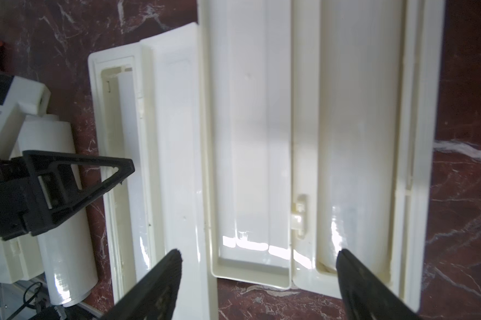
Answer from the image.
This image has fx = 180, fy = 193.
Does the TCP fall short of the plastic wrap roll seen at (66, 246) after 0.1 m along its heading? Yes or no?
yes
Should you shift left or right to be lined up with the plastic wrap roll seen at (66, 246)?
left
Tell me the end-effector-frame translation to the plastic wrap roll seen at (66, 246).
left: 0.346 m, down: 0.199 m and forward: 0.160 m
